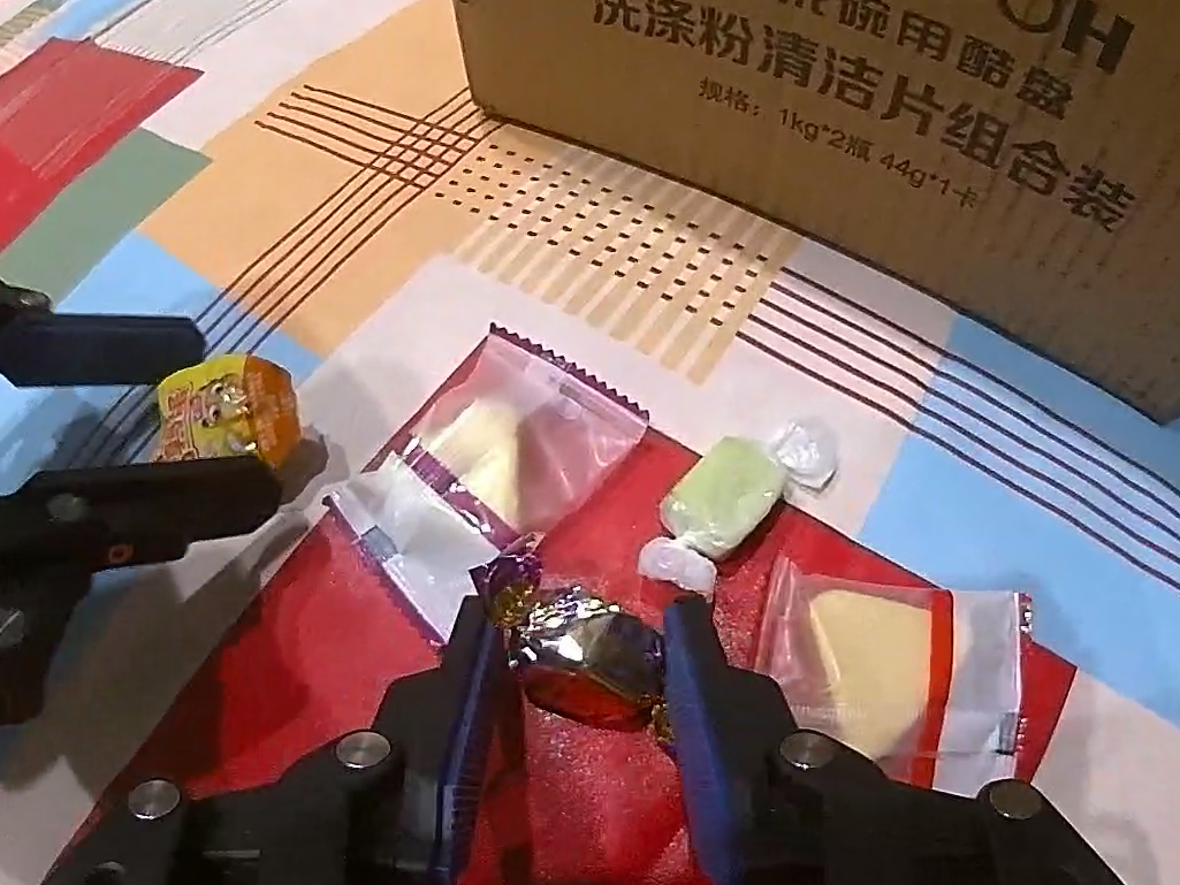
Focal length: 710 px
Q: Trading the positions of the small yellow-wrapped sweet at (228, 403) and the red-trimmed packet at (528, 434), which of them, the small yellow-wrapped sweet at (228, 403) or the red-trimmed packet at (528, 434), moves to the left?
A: the red-trimmed packet
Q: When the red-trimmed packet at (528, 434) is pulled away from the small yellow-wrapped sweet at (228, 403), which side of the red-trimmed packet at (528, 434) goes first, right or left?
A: right
